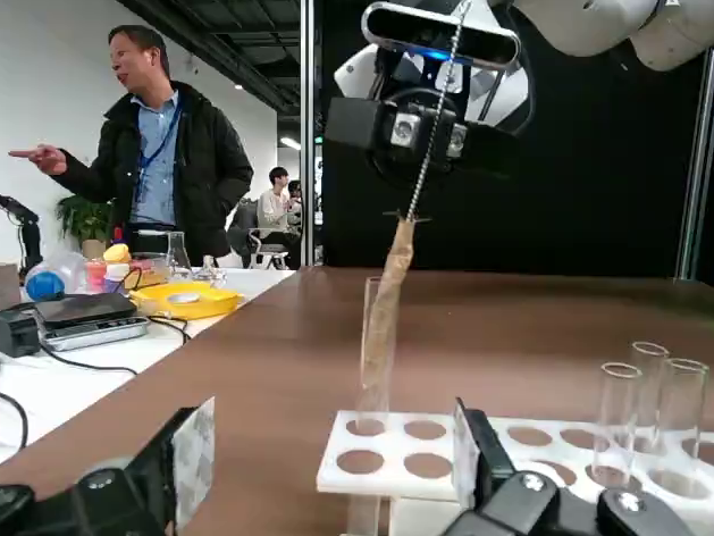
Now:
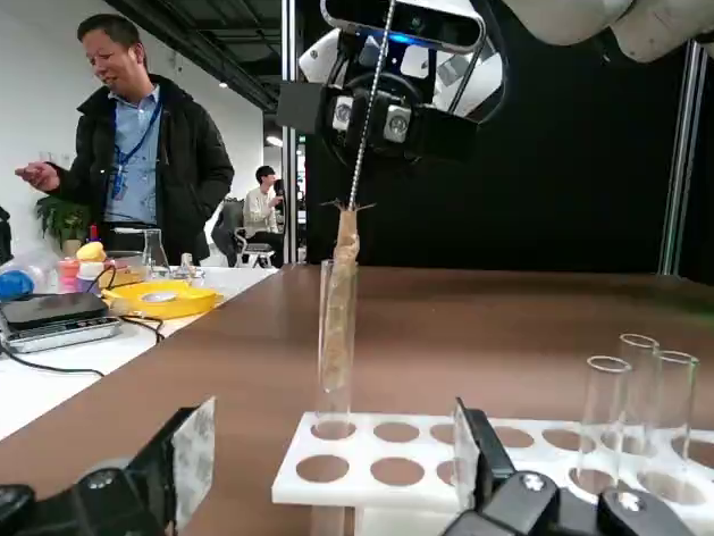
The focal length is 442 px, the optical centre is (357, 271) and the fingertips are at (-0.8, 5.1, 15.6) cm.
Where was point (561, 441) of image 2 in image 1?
[577, 440]
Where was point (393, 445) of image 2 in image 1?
[423, 442]
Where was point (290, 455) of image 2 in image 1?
[329, 449]
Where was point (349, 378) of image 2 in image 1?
[389, 378]
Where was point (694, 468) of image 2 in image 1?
[703, 467]
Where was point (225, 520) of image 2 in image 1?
[260, 510]
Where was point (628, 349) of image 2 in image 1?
[640, 356]
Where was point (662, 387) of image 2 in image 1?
[672, 392]
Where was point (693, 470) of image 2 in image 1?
[702, 469]
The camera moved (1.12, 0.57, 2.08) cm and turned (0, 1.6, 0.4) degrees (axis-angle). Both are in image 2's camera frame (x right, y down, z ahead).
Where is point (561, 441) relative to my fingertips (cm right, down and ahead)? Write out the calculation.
In image 1: (577, 440)
Lens distortion: small
With the camera's turn undone = (577, 440) rotated by (0, -1.6, -0.4) degrees = (563, 436)
Parallax in y = 436 - 441 = -5 px, too small to triangulate
Depth by eye ~ 21.5 cm
Right of the camera = (x - centre x) * depth / focal length = (561 - 357) * 21.5 / 442 = 9.9 cm
Down from the camera = (y - centre y) * depth / focal length = (441 - 271) * 21.5 / 442 = 8.3 cm
Offset = (right, down, depth) - fingertips = (9.9, 8.3, 21.5) - (-0.8, 5.1, 15.6) = (10.7, 3.2, 5.9) cm
Between the fingers? no
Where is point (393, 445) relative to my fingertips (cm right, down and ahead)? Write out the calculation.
In image 1: (423, 442)
Lens distortion: small
With the camera's turn undone = (423, 442) rotated by (0, -1.6, -0.4) degrees = (412, 441)
Parallax in x = 412 - 393 = 19 px
Pixels from centre = 412 - 357 = 55 px
Depth = (focal length * move right - pixels from centre * move ahead) / parallax = (442 * 1.12 - 55 * 2.08) / 19 = (495.04 - 114.4) / 19 = 380.64 / 19 = 20.0 cm
Right of the camera = (x - centre x) * depth / focal length = (393 - 357) * 20.0 / 442 = 1.6 cm
Down from the camera = (y - centre y) * depth / focal length = (445 - 271) * 20.0 / 442 = 7.9 cm
Offset = (right, down, depth) - fingertips = (1.6, 7.9, 20.0) - (-0.8, 5.1, 15.6) = (2.4, 2.8, 4.4) cm
Between the fingers? no
